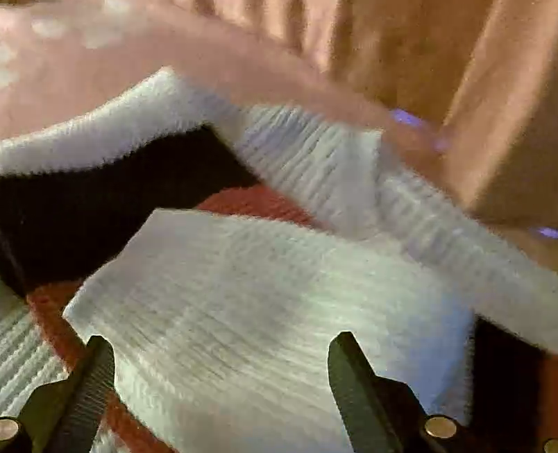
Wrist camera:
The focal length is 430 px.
Based on this photo, what's the distance between the spot at (297, 276) and the spot seen at (255, 340)? Report lengths in m. 0.035 metres.
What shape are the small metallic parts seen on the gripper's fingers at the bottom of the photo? Round
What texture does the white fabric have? Ribbed, with fine lines
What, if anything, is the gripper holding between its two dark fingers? It doesn't appear to be holding anything, though its open fingers are over the pale fabric.
Less than 0.1 metres from the camera: is that where the spot at (279, 198) is? Reply YES or NO. NO.
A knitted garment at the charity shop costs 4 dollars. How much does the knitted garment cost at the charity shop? 4 dollars
